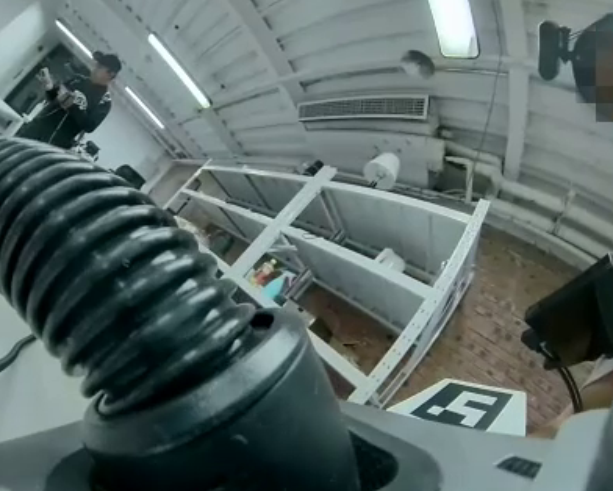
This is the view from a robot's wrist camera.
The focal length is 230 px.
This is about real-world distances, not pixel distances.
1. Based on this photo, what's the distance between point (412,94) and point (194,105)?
3.03 meters.
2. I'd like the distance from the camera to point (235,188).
2.83 meters.
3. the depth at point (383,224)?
1.54 meters.
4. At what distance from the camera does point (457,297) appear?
1.40 meters.
